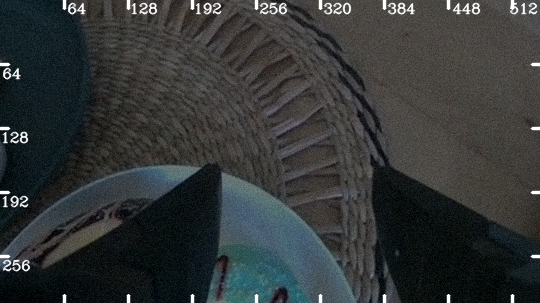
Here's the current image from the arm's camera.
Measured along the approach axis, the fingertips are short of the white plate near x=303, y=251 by 2.7 inches.
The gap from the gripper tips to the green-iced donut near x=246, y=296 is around 4.0 inches.
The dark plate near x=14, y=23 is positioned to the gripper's left.
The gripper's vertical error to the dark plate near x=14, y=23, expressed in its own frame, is 0.6 inches up.
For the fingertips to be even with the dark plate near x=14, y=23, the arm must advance 6.9 inches.
